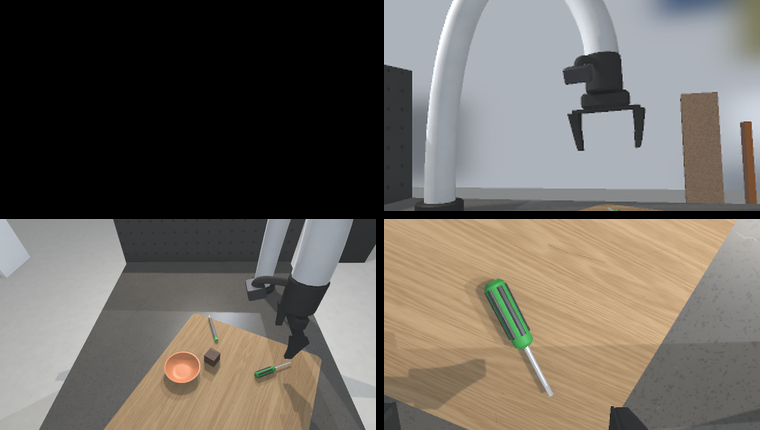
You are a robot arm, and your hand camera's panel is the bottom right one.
- Along the gripper's forward direction, how far do the fingertips have left to the screwdriver at pixel (512, 321), in inches?
= 3.9
- How much up-down offset separates the screwdriver at pixel (512, 321) from the TCP's approach line in the tool frame, in inches?
= up 0.5
